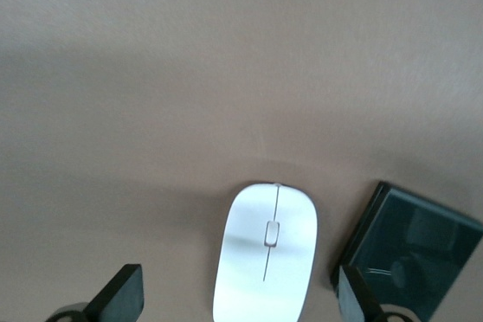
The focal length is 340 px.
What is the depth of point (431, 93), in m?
0.197
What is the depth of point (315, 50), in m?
0.190
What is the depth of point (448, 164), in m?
0.207
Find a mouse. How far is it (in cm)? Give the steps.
Location: (270, 235)
Edges: (220, 253), (310, 268)
Span in the image = sqrt((310 - 220)^2 + (268 - 253)^2) = 91 px
Physical span ≈ 5.4 cm
Distance = focal length * physical span / span in the image = 340 * 5.4 / 91 = 20.2 cm
